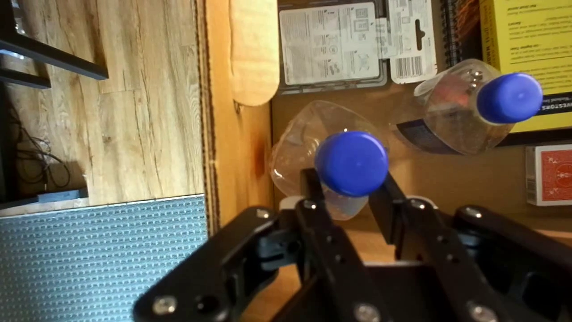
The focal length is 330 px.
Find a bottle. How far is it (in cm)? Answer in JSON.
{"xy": [467, 108], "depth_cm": 22.3}
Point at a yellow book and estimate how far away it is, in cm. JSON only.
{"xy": [525, 25], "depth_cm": 33.0}
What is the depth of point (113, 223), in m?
1.302
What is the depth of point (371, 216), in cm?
37.8
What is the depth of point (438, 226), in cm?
10.9
